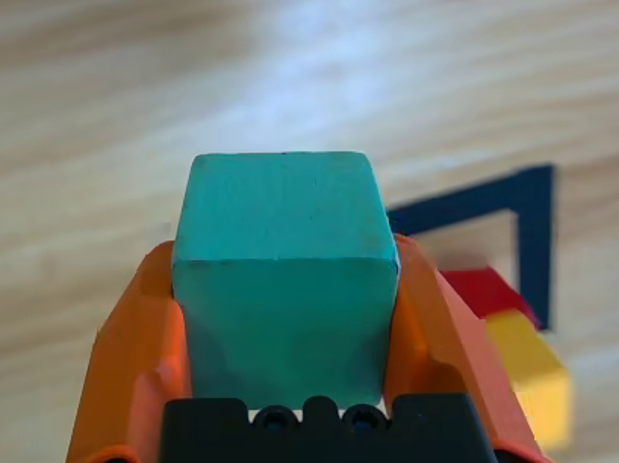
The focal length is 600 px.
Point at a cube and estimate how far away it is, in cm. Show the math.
Position in the image: (285, 276)
Opposite edges: (173, 279), (397, 279)
Size in pixels = 397 − 173 = 224 px
Real size ≈ 4.1 cm
Distance = focal length × real size ÷ size in pixels = 600 × 4.1 ÷ 224 = 11.0 cm
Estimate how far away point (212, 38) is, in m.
0.23
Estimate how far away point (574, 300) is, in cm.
30.8
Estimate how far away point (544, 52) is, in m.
0.24
